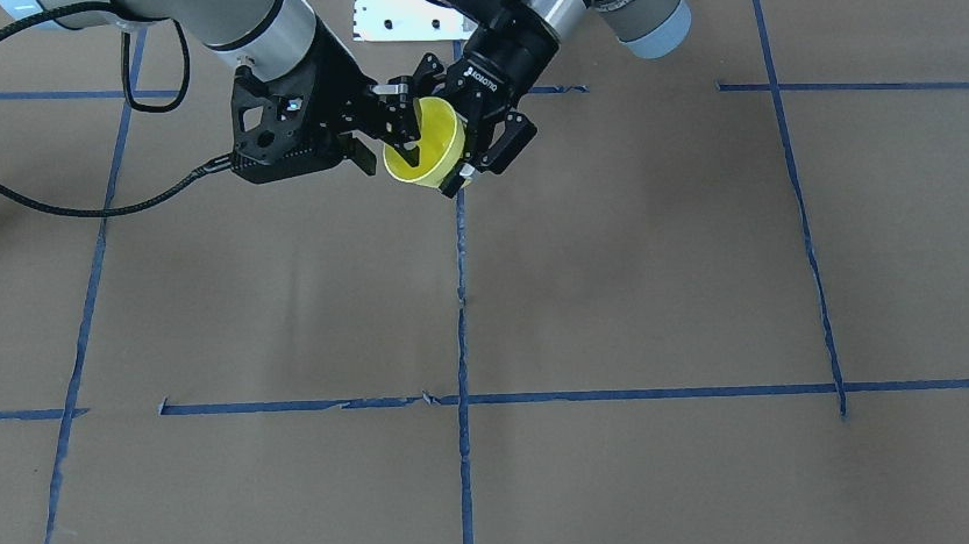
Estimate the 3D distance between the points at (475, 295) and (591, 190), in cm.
19.8
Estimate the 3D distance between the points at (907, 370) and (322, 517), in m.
0.64
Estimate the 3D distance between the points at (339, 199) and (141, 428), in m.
0.32
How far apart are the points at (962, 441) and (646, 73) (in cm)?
56.0
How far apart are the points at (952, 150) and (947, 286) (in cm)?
19.4
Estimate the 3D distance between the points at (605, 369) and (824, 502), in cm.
25.6
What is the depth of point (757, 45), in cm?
105.5
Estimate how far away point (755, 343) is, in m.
0.88
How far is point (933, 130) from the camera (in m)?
1.01
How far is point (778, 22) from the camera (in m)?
1.06
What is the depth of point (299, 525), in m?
0.78
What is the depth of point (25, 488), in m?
0.78
